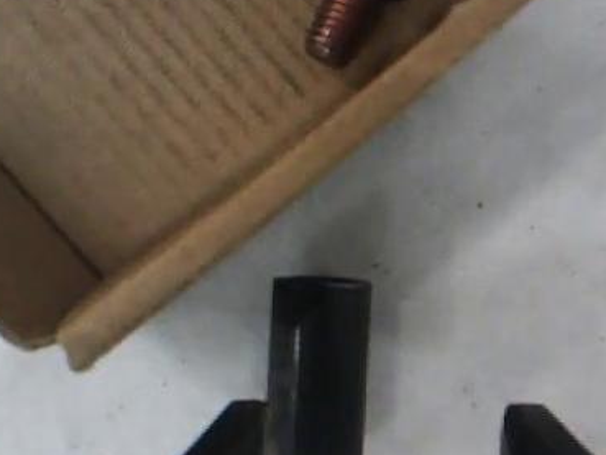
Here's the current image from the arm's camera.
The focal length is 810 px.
Camera distance of the corrugated cardboard box at pixel (94, 69)? Use inches. No need to be exact.
From the viewpoint of this photo, the corrugated cardboard box at pixel (94, 69) is 6 inches away.
Give the 3D distance separating the black cylindrical sleeve at pixel (317, 380) and the corrugated cardboard box at pixel (94, 69). Use inches. No need to be exact.
Taking depth into account, the black cylindrical sleeve at pixel (317, 380) and the corrugated cardboard box at pixel (94, 69) are 3 inches apart.
Say the depth of point (404, 409). Use inches. No need to be exact.
Point (404, 409) has a depth from the camera of 6 inches.
Quick sanity check: the black cylindrical sleeve at pixel (317, 380) more than 4 inches out from the camera?
Yes
